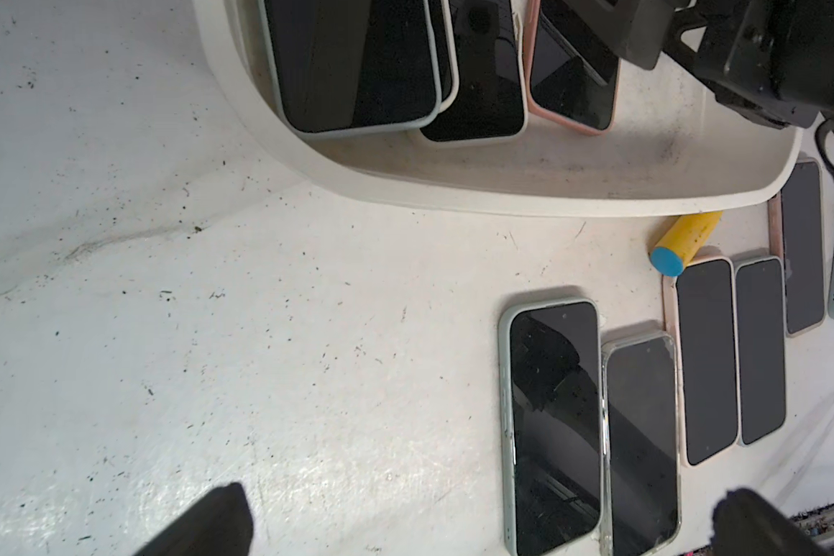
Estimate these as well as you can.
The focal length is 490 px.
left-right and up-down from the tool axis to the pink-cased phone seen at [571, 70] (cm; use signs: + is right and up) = (5, 4)
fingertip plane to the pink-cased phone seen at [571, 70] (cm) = 26
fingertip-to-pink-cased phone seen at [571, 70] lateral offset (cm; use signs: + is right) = 5
